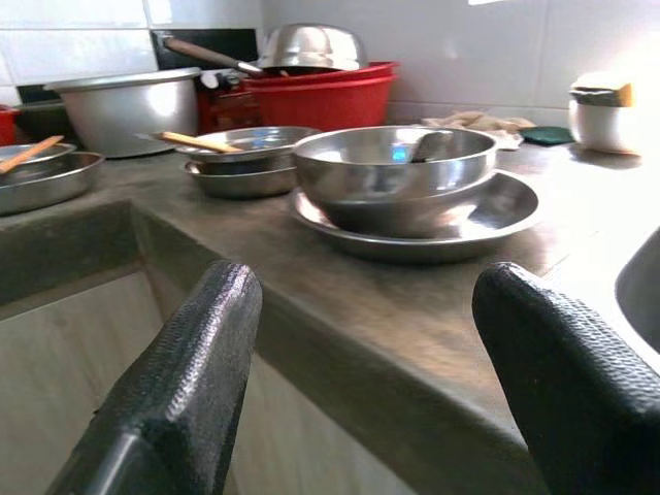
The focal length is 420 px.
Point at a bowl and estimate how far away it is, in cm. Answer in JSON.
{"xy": [397, 175], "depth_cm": 24.7}
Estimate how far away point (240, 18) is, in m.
1.04
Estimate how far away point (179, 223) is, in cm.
37.4
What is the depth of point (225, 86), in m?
0.78
